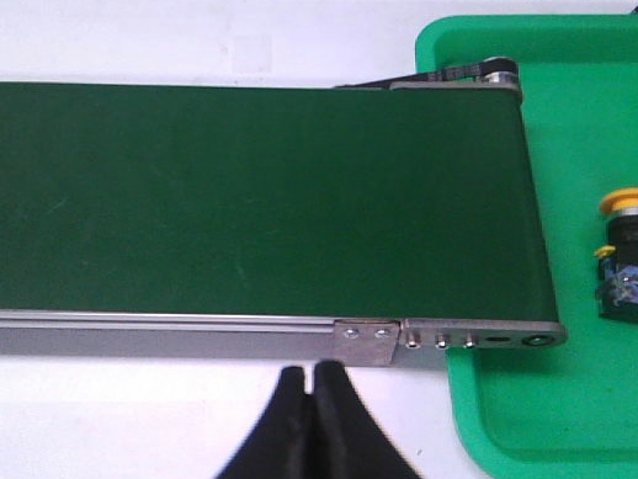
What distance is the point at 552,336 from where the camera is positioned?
0.984 ft

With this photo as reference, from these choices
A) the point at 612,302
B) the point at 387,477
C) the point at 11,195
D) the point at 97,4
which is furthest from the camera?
the point at 97,4

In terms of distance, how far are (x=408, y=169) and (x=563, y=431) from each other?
0.553 ft

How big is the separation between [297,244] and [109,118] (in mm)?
139

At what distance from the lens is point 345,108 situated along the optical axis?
36.2 centimetres

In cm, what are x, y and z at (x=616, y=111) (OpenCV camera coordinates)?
(21.6, -9.3, 44.8)

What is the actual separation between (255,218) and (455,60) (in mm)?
228

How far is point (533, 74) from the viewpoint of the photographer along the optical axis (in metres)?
0.463

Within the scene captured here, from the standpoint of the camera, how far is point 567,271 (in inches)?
15.16

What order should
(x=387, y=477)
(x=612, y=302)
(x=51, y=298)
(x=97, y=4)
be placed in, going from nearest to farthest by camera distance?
(x=387, y=477)
(x=51, y=298)
(x=612, y=302)
(x=97, y=4)

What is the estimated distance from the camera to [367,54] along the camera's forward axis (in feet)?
1.565

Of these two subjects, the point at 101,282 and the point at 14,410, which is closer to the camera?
the point at 101,282

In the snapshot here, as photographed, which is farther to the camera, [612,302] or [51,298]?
[612,302]

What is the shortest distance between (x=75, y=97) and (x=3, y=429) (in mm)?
194

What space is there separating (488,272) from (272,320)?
112 millimetres

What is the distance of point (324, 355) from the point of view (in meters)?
0.349

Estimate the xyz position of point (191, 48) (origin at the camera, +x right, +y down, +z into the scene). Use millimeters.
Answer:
(-100, -149, 476)

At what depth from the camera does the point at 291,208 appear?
1.079 feet

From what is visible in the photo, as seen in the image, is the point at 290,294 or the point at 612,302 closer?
the point at 290,294

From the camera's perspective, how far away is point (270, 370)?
35.5 centimetres

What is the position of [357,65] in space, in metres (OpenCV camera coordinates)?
(0.030, -0.134, 0.471)

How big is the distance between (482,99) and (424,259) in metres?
0.115

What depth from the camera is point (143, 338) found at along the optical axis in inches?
13.49
